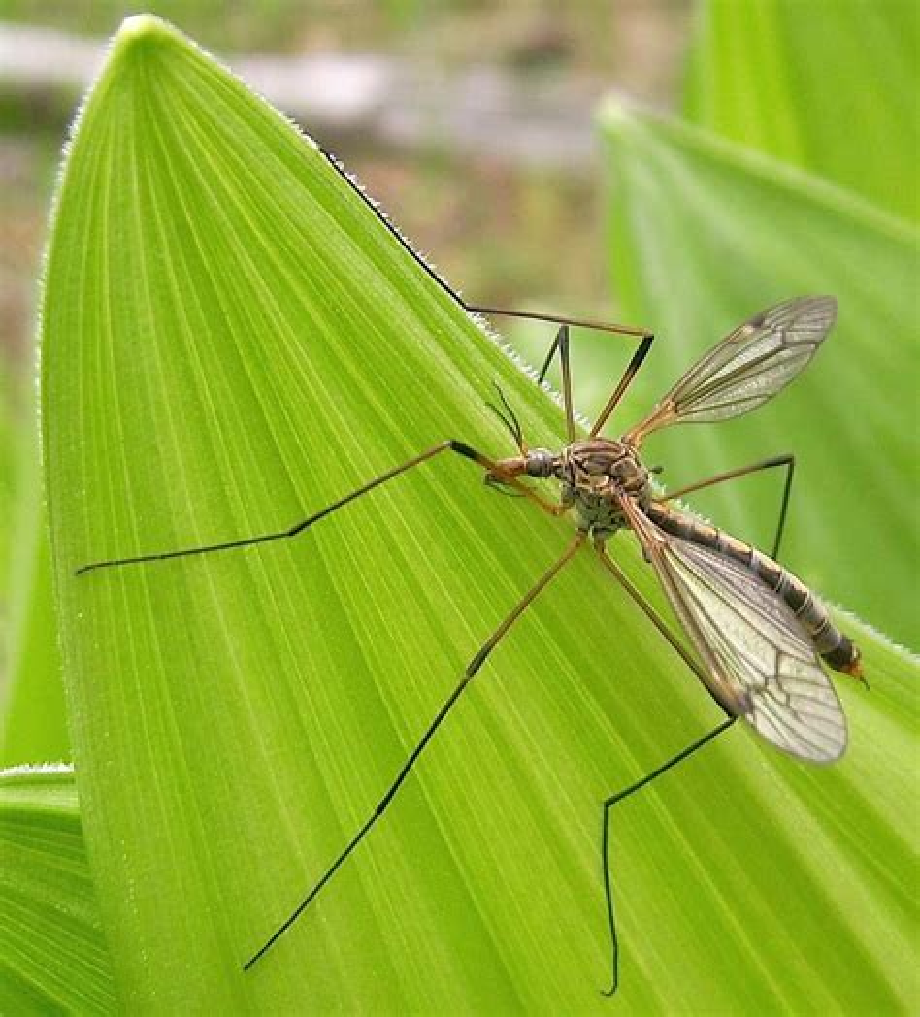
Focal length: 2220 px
the surface at (658,445) compared to the crane fly, nearer	The crane fly
excess range of the surface at (889,144) relative to the surface at (693,788)	48 millimetres
viewer distance to the surface at (358,864)	90 millimetres
